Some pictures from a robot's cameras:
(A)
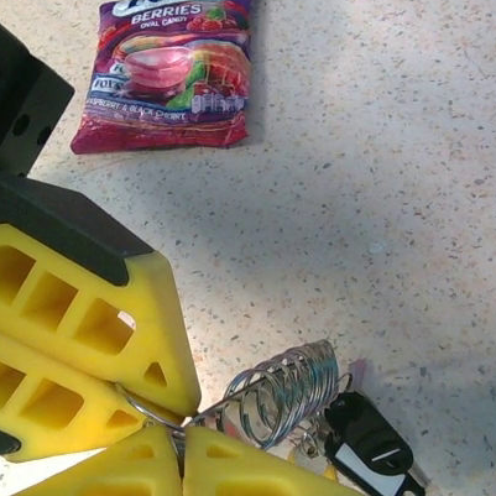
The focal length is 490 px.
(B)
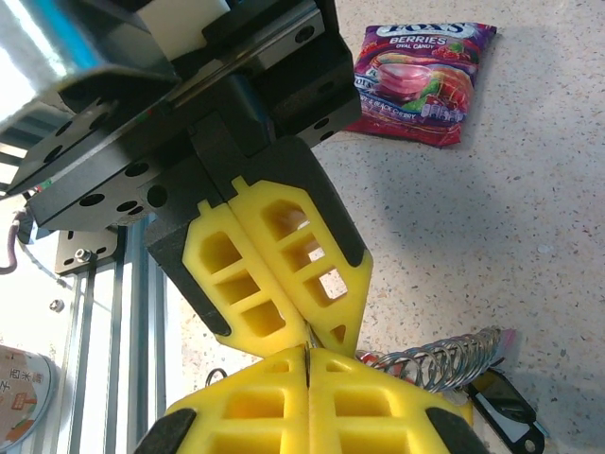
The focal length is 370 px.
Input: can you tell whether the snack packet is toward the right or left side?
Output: right
